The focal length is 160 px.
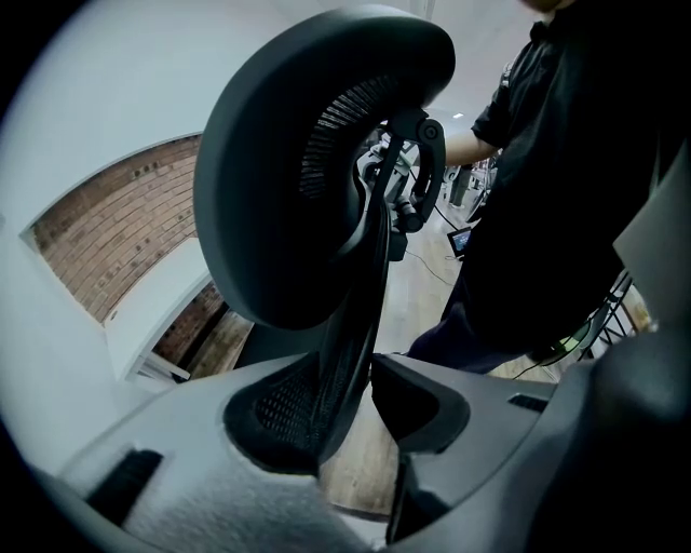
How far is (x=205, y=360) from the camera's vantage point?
39.78 inches

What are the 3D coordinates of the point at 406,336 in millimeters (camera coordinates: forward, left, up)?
(1132, -444, -463)

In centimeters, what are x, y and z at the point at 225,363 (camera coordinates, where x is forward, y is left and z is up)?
(101.6, 96.0, -70.4)

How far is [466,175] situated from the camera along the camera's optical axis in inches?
99.13

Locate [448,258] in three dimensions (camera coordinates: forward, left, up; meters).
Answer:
(1.762, -1.217, 0.189)

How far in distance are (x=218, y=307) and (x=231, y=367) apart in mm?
589

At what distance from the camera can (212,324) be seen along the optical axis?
1.206 metres

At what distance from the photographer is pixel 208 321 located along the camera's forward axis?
1.182 meters

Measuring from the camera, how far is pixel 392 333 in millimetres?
1159

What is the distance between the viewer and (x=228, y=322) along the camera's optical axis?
128.5 centimetres

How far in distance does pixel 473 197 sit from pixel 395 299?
3.886 m

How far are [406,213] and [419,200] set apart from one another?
0.041 meters

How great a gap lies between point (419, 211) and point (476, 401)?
36.8cm

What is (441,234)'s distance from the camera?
2.142 m

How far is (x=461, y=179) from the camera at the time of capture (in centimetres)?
260.5

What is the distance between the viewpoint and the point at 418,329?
1166 millimetres
